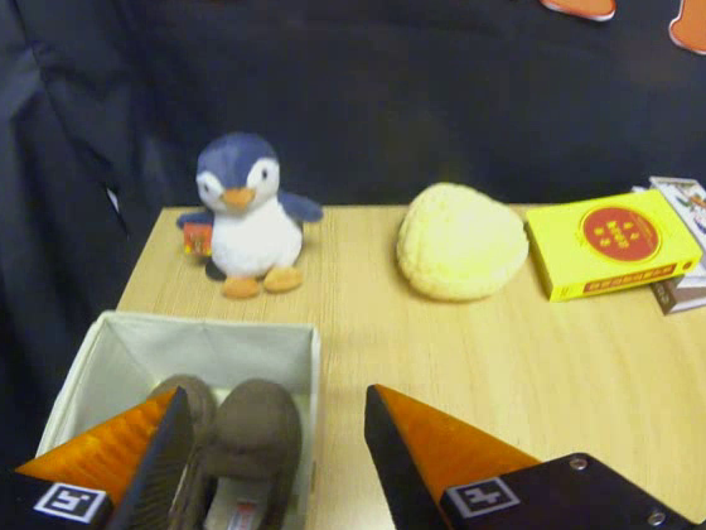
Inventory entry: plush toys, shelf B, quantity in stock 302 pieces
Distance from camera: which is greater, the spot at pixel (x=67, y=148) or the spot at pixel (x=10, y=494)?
The spot at pixel (x=67, y=148)

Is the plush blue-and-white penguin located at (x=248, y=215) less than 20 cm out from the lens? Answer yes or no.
No

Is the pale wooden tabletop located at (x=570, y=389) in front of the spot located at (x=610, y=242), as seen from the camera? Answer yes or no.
Yes

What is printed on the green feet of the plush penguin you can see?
Its feet are orange, not green, and no print is visible on them.

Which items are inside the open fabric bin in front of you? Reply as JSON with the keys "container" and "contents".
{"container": "open fabric bin", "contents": "a pair of brown shoes"}

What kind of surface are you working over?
You are working over a light wood-grain tabletop with a dark cloth behind it.

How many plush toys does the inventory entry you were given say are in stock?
The entry says 302 pieces are in stock.

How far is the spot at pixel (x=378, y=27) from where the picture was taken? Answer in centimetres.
53.8 cm

